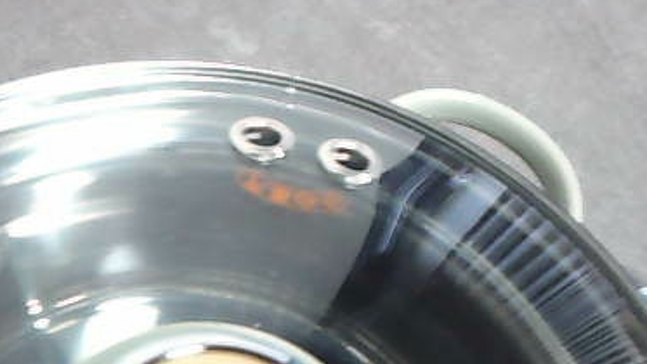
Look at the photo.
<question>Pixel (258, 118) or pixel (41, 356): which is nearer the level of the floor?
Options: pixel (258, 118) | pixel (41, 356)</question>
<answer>pixel (41, 356)</answer>
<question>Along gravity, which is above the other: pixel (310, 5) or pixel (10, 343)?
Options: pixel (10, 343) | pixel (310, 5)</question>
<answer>pixel (10, 343)</answer>
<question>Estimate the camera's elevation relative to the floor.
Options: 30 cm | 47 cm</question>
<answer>30 cm</answer>
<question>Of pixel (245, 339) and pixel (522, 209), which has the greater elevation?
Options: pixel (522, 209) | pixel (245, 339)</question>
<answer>pixel (245, 339)</answer>
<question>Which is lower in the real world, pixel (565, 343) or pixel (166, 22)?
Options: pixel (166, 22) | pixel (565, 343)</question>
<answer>pixel (166, 22)</answer>
